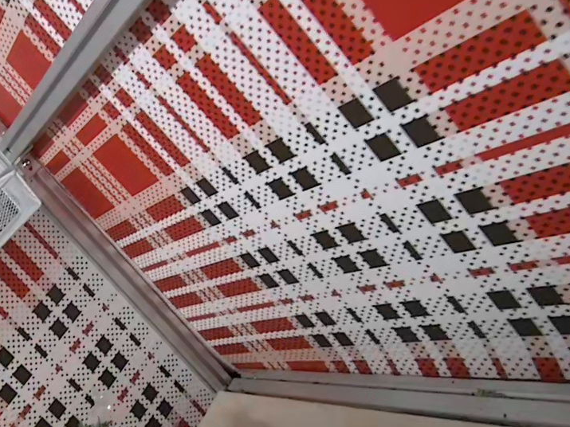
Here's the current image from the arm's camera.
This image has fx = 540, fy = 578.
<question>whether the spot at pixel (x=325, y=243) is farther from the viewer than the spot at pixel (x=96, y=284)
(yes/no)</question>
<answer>No</answer>
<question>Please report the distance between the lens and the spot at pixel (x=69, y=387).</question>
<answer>69.2 cm</answer>
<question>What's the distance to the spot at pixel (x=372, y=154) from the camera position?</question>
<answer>47.4 cm</answer>
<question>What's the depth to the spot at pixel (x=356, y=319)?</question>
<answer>63.8 cm</answer>
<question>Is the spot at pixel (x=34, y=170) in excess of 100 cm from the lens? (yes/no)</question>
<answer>No</answer>
